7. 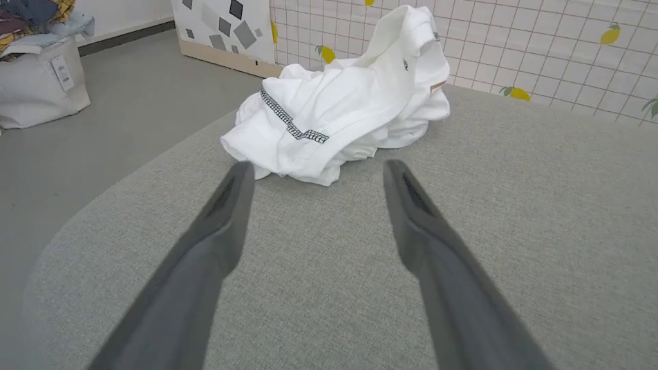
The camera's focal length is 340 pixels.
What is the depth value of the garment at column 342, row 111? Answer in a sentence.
It's roughly 11.3 inches from the lens.
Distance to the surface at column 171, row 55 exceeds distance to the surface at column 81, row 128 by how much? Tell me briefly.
Approximately 19.0 inches.
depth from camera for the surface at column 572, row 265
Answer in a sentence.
It's 10.0 inches away.
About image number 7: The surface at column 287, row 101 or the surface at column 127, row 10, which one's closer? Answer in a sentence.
The nearer one is the surface at column 287, row 101.
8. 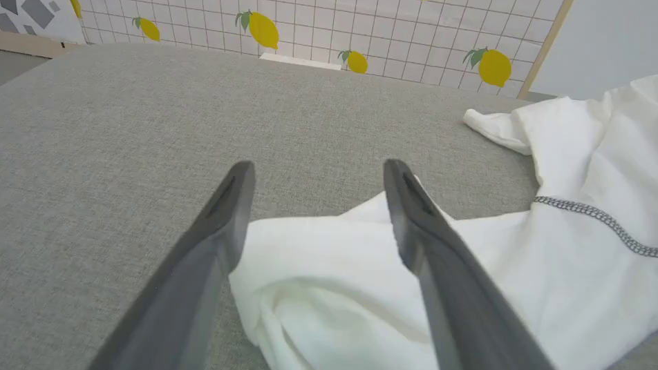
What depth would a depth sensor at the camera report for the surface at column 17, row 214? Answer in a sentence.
Its depth is about 7.7 inches.
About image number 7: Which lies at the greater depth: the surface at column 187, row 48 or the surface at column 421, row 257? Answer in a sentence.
The surface at column 187, row 48 is farther.
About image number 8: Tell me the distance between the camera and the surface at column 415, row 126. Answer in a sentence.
It's roughly 11.9 inches from the lens.
